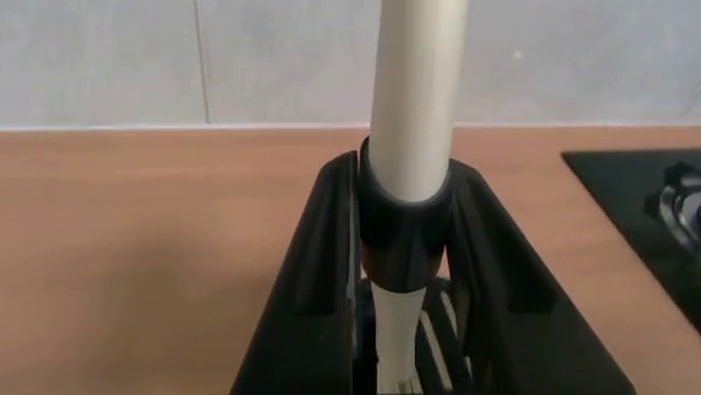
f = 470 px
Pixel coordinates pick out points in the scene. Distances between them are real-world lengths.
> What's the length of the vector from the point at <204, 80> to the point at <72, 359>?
About 15.1 in
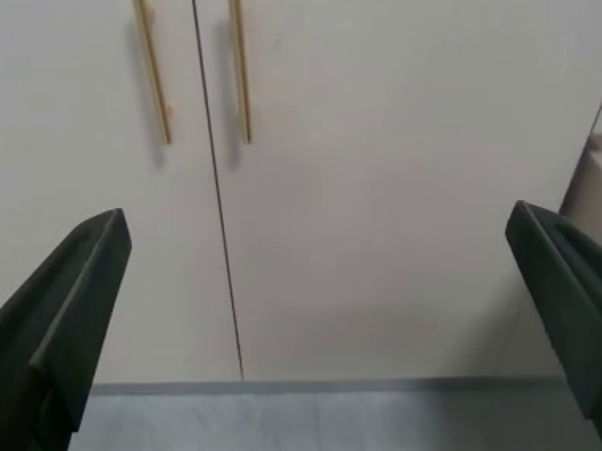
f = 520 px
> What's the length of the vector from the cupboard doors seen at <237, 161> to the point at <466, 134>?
About 10.0 in
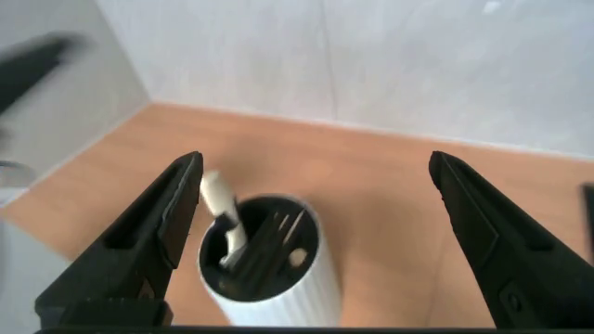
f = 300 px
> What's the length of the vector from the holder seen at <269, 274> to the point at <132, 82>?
About 41.9 in
